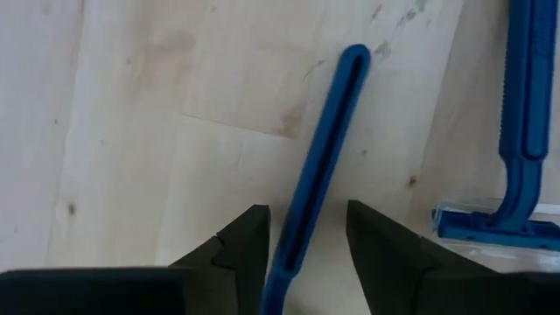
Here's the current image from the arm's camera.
Exercise: find the lateral displacement from the fingertips to the blue T-shaped razor. No need to be exact.
Answer:
Around 0.05 meters to the right.
From where this photo was taken, how far away is the slim blue handle? No need to be exact.
Answer:
Its depth is about 0.10 meters.
What left/right and up/down correction puts the slim blue handle dead ahead of the jaws? No need to be exact.
Answer:
You'd go 0.00 meters to the right and 0.02 meters up.
Up or down relative to the camera picture to get the arm pointing at the blue T-shaped razor?
Answer:
Looks like up.
